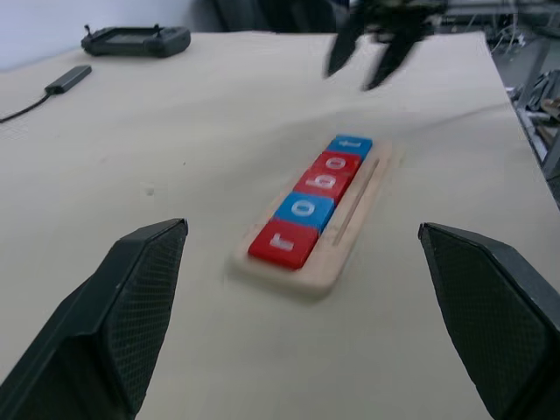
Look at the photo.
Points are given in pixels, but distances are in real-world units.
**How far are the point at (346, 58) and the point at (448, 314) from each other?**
about 29.7 cm

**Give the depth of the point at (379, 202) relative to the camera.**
about 23.2 cm

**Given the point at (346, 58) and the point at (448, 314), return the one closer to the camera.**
the point at (448, 314)

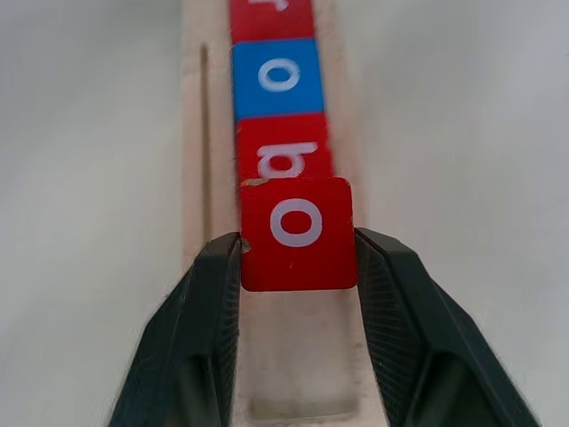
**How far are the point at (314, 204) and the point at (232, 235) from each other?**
about 2.4 cm

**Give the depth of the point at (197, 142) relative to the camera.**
about 12.2 cm

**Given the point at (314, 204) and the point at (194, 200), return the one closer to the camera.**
the point at (314, 204)

